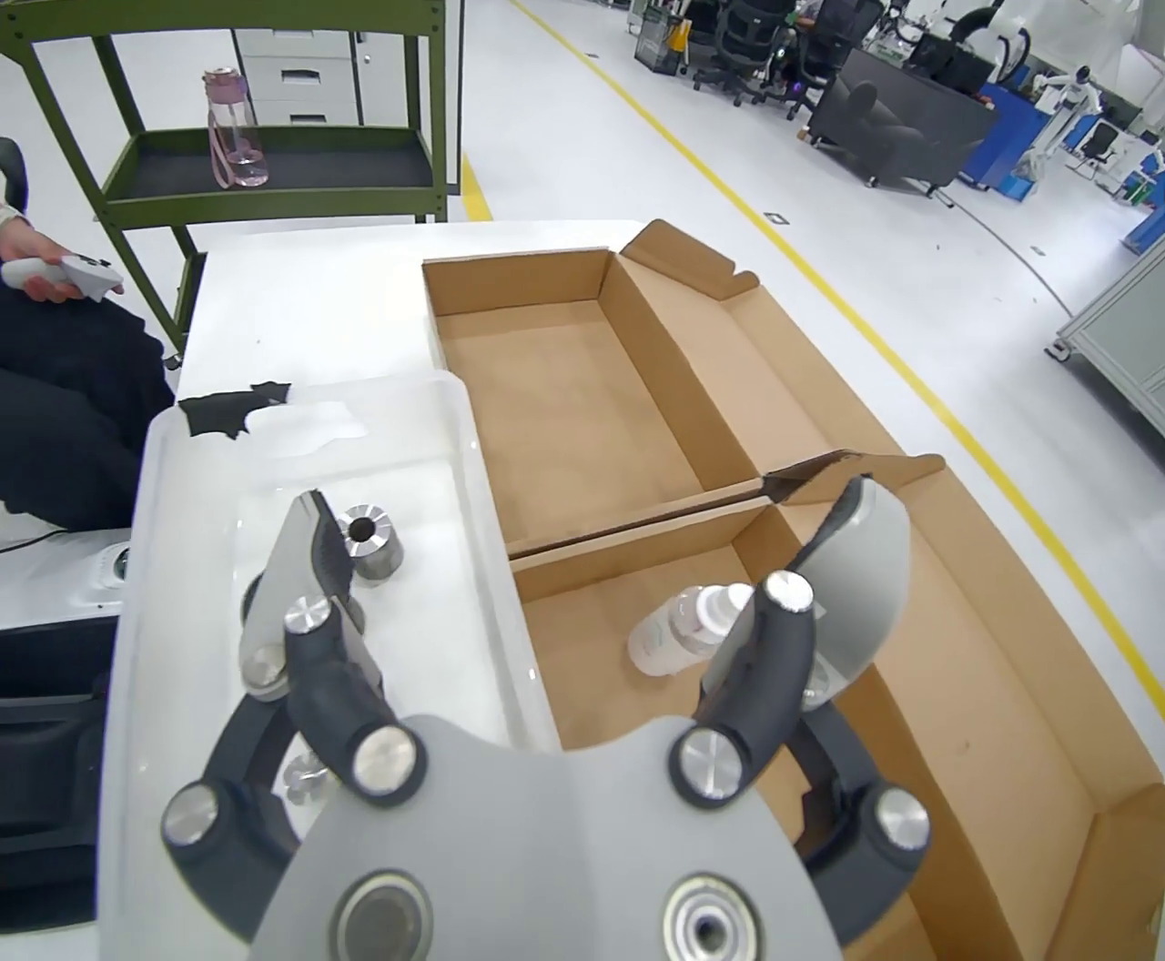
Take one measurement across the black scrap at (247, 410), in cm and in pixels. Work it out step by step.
Real span ≈ 6.2 cm
Edge pixels: (187, 423), (284, 403)
Span in the image = √((284 - 187)² + (423 - 403)²) = 99 px
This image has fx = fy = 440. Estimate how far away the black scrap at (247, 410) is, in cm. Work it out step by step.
Depth = focal length · real span / span in the image = 440 · 6.2 / 99 = 27.6 cm
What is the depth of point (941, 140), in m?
2.428
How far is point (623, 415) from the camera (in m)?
0.435
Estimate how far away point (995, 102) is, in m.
2.636
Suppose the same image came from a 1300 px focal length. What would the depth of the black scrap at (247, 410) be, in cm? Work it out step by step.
Depth = focal length · real span / span in the image = 1300 · 6.2 / 99 = 81.4 cm
